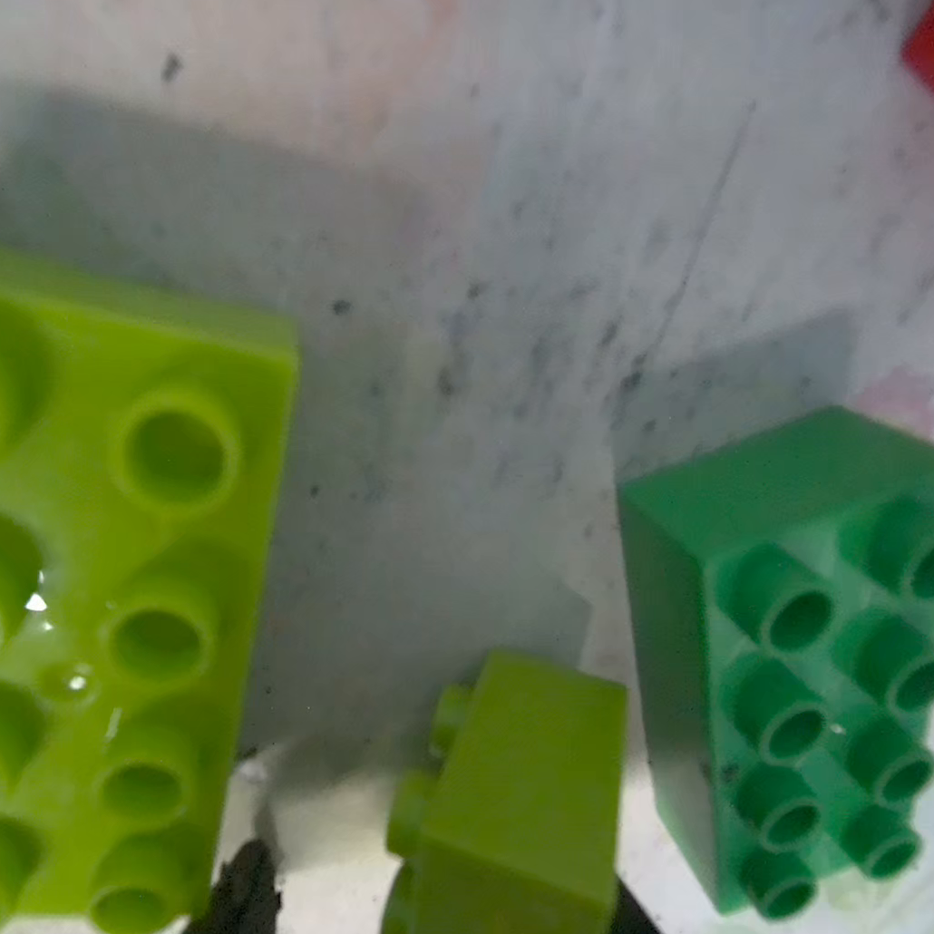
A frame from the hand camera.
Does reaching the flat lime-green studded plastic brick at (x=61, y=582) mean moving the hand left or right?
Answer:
Left, that's it.
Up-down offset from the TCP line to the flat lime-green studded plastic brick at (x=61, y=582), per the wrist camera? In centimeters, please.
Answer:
Move 5.9 centimetres up.
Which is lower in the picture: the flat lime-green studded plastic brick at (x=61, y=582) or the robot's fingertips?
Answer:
In the picture, the robot's fingertips appear lower than the flat lime-green studded plastic brick at (x=61, y=582).
